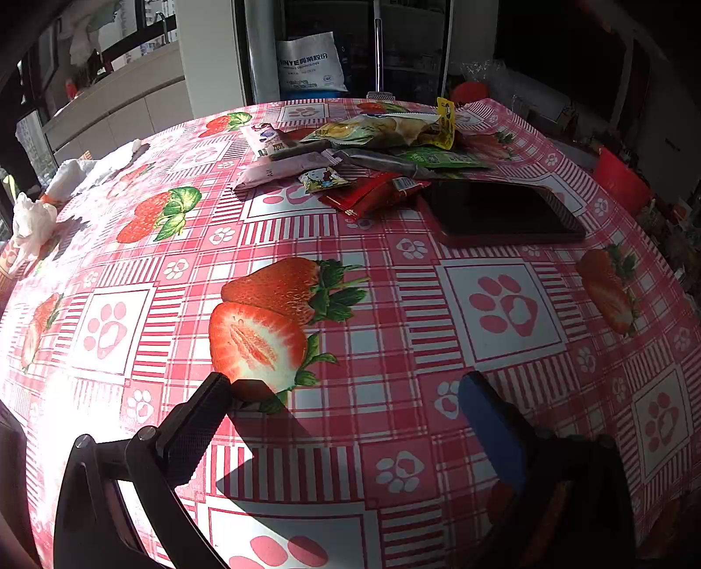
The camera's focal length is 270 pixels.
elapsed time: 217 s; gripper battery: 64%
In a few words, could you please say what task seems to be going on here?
Possibly picking up or sorting items
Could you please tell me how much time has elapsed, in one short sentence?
The elapsed time is 217 s.
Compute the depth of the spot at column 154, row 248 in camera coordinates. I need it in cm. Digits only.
16.7
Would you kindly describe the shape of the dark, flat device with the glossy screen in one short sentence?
It is a flat rectangle with rounded corners.
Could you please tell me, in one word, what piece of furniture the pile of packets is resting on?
Table
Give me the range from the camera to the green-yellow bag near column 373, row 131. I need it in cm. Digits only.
21.4
